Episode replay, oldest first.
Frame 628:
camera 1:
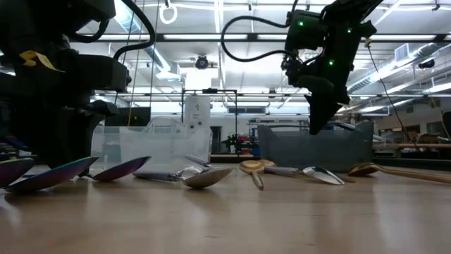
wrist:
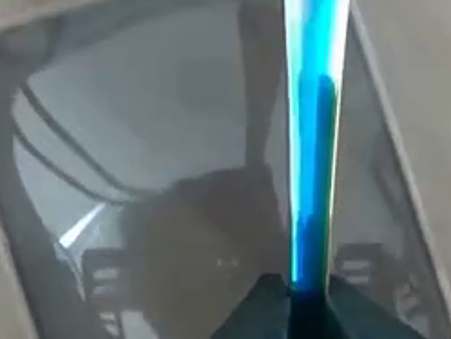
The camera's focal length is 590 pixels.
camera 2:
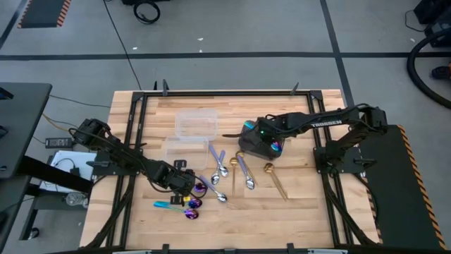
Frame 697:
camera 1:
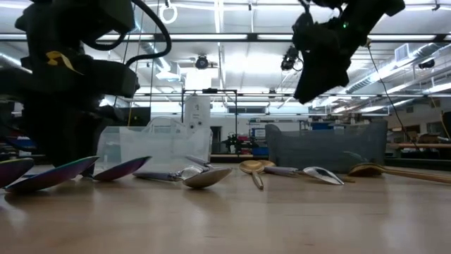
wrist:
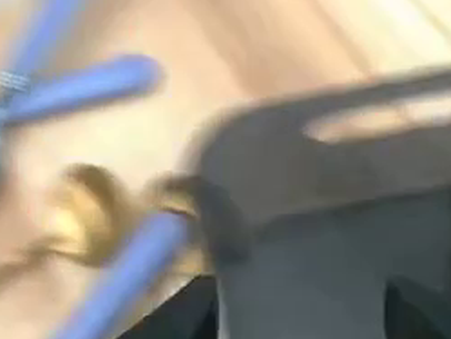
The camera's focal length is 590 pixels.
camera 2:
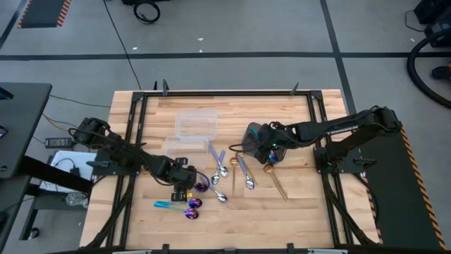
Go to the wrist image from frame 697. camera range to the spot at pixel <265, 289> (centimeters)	23.9
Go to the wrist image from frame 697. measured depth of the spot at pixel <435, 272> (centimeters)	23.3
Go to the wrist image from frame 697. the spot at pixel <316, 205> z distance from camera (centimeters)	24.9
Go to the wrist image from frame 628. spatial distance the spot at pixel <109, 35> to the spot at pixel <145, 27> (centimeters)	1.2
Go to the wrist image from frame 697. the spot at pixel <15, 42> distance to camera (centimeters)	29.6
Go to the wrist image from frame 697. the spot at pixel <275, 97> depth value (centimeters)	26.9
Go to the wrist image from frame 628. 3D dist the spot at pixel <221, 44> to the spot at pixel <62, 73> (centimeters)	5.1
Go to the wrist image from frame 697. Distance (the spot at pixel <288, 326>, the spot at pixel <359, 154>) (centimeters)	8.0
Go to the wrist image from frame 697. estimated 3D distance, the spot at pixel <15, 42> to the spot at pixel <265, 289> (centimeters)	17.3
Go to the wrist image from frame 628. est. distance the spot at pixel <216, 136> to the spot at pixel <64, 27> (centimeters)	5.9
